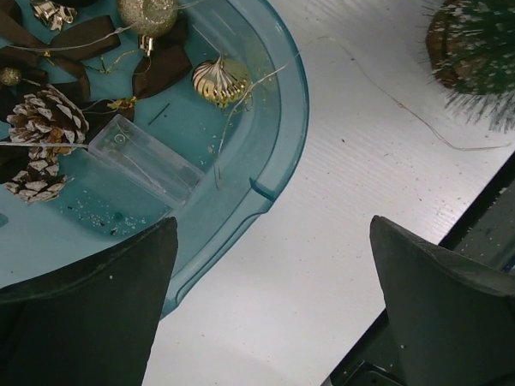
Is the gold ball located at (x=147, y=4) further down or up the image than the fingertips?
Up
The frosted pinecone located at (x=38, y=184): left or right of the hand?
Left
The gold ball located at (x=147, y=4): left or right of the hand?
Left
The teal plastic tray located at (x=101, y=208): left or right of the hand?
Left
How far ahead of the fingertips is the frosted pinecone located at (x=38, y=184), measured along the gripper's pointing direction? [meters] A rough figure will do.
~0.06 m
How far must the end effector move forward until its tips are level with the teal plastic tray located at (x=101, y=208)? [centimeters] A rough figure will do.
~8 cm
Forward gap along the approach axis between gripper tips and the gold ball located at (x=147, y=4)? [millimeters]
~137 mm
